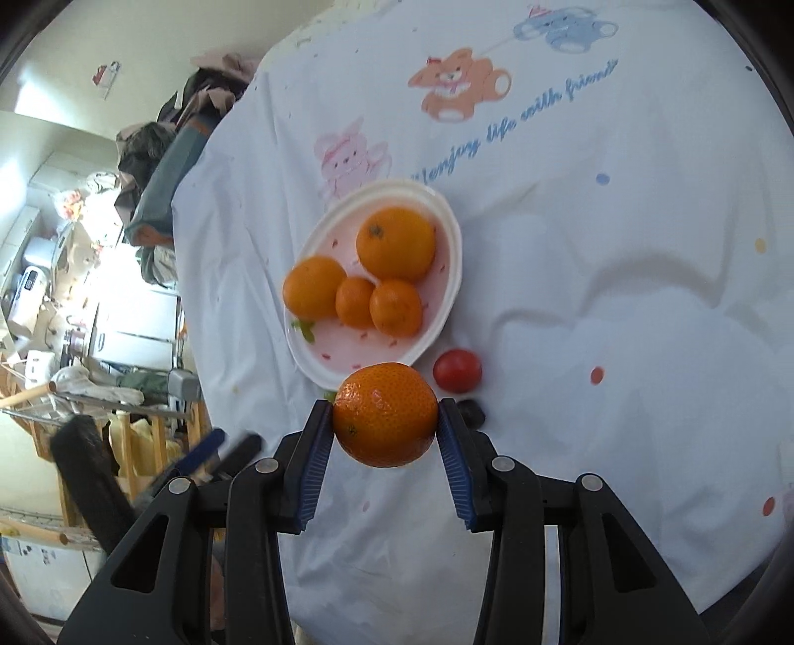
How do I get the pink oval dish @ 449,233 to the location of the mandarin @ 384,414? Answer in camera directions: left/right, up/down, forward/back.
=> left 5 centimeters, down 10 centimeters, back 12 centimeters
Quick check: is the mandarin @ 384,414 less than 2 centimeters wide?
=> nope
